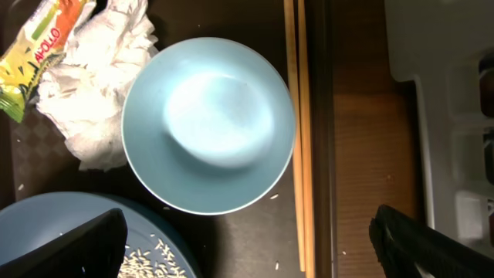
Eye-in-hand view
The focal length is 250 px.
How far off is the light-blue dish at <208, 122> from the hand's fingertips? In millimeters, please. Number only.

133

fingertips to the wooden chopstick at <301, 188> under 82 mm? Return a boolean.

false

